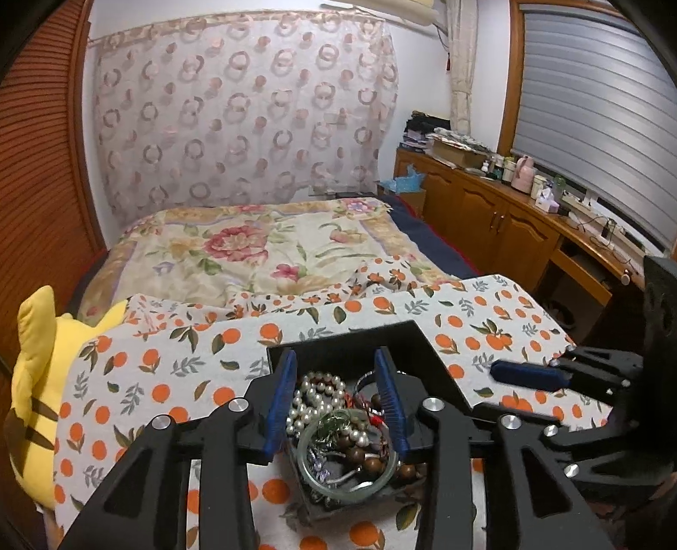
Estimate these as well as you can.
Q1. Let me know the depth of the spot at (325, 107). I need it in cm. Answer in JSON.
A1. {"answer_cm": 167.5}

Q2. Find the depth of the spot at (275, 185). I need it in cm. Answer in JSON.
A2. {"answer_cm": 190.7}

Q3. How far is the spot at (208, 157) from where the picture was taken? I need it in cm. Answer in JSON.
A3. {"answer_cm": 158.3}

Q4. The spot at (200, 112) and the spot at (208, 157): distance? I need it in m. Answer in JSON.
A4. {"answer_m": 0.350}

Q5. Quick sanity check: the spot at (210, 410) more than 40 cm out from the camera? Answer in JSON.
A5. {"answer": false}

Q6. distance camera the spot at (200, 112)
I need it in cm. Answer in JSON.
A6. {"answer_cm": 137.8}

